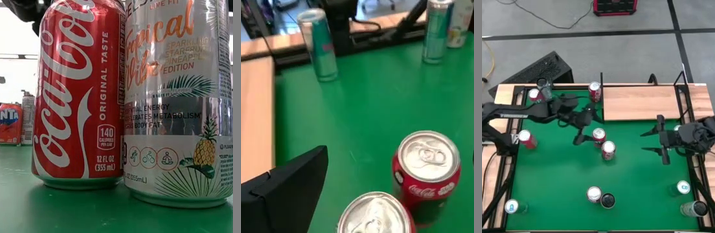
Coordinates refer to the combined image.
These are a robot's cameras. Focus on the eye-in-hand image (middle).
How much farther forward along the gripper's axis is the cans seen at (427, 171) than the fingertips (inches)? 2.7 in.
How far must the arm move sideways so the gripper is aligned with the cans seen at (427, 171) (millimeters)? Right by 32 mm.
